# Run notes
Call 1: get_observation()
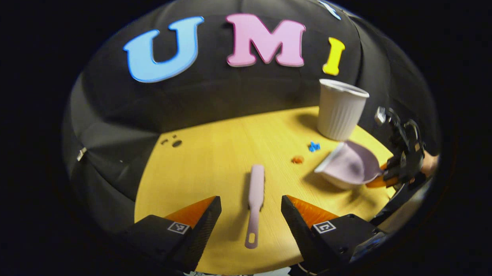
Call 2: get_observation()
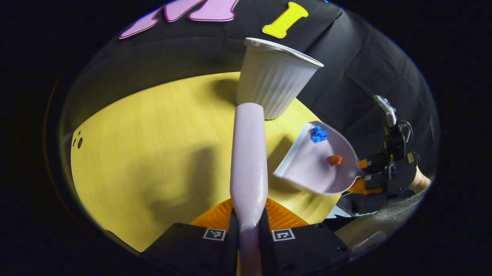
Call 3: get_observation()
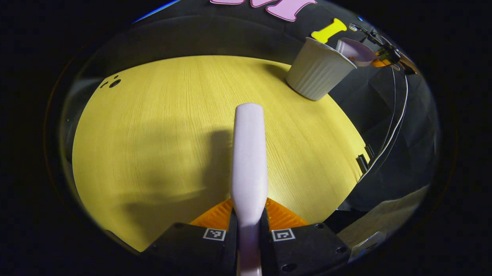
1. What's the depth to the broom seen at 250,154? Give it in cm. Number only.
11.7
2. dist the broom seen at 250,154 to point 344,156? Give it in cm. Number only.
34.5
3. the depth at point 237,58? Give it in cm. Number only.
41.7
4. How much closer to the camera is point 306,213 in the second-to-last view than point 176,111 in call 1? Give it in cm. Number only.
20.4
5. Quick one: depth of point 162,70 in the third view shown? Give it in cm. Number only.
27.3
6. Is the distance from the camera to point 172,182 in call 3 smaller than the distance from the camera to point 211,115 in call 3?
Yes.
